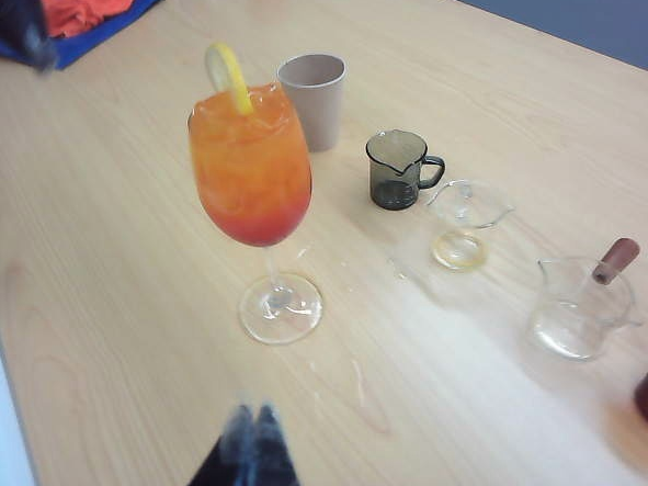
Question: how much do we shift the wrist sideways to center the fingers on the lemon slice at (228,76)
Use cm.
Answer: Left by 4.1 cm

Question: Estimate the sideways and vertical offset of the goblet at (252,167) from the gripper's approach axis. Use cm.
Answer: Left by 2.5 cm, then down by 4.2 cm

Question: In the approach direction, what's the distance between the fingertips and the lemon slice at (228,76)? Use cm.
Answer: 23.5 cm

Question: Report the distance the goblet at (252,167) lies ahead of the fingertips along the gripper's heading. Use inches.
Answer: 7.9 in

